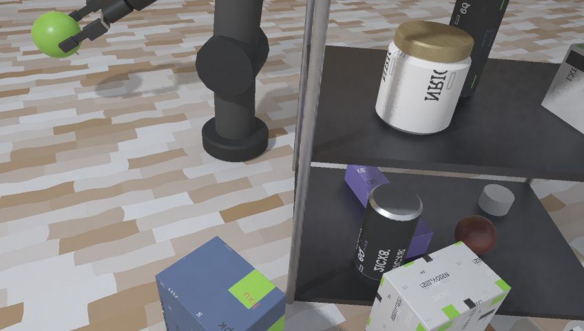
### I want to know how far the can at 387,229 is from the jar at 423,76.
about 193mm

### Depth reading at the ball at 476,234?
about 572mm

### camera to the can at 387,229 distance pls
about 495mm

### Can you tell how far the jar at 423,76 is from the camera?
about 386mm

